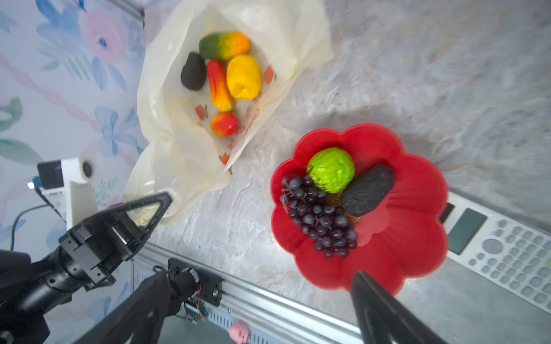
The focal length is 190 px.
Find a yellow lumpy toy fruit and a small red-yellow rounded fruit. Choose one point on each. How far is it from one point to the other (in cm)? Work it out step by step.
Yellow lumpy toy fruit: at (244, 76), depth: about 37.4 cm
Small red-yellow rounded fruit: at (224, 123), depth: about 42.3 cm
Offset across the image: about 8.9 cm
Depth offset = 42.3 - 37.4 = 4.9 cm
Straight-line distance = sqrt(offset across the image^2 + depth offset^2) = sqrt(8.9^2 + 4.9^2) = 10.2 cm
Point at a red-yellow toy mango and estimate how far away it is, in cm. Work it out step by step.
Position in the image: (218, 86)
Edge pixels: (212, 60), (226, 111)
Size in pixels = sqrt((226 - 212)^2 + (111 - 60)^2) = 53 px
Real size: about 11.8 cm
Depth = focal length * real size / size in pixels = 190 * 11.8 / 53 = 42.3 cm
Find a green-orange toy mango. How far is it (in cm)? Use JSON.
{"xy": [224, 45], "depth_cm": 41.8}
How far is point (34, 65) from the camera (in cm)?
46.8
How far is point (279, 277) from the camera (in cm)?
40.8
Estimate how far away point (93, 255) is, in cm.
21.5
